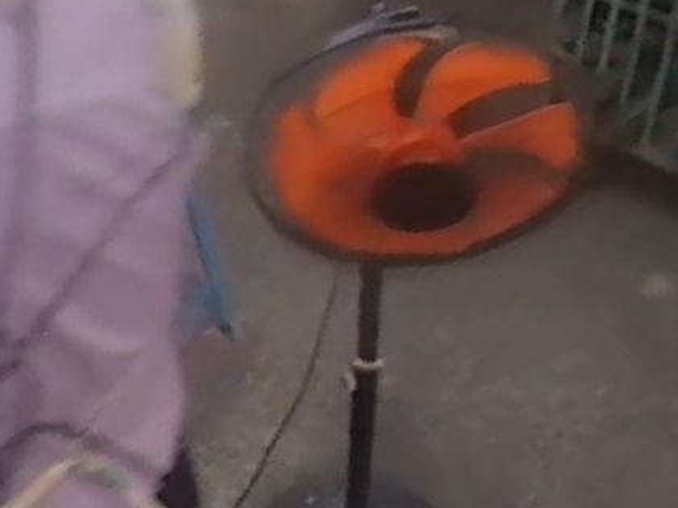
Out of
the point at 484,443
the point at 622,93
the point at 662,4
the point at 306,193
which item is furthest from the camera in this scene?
the point at 622,93

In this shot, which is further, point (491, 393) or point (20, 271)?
point (491, 393)

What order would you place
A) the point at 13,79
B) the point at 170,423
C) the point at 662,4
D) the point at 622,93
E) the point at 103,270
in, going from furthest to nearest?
the point at 622,93 → the point at 662,4 → the point at 170,423 → the point at 103,270 → the point at 13,79

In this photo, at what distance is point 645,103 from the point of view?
7.988 feet

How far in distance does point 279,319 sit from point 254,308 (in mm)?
60

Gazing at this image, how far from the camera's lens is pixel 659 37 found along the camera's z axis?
2.29 metres

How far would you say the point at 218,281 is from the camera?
200.4 centimetres

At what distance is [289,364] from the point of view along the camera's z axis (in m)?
2.03

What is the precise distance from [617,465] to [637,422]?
105mm

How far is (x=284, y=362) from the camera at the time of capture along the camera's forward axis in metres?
2.03

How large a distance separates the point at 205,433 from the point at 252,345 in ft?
0.70

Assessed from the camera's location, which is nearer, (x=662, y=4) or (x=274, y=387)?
(x=274, y=387)

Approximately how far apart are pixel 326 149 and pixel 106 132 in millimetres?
433

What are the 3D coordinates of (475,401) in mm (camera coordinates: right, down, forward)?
(259, 284, 1878)

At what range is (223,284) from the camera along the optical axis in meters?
2.00

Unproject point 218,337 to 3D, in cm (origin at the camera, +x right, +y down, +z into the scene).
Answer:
(-26.3, 18.2, 203.7)

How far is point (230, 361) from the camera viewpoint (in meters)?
2.04

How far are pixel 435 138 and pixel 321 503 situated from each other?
1.03 meters

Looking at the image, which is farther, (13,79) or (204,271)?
(204,271)

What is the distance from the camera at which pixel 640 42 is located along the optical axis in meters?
2.38

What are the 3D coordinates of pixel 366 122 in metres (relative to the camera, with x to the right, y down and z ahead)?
(0.024, -0.124, 0.890)

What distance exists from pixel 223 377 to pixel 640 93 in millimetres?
1249

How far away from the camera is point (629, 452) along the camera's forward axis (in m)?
1.83
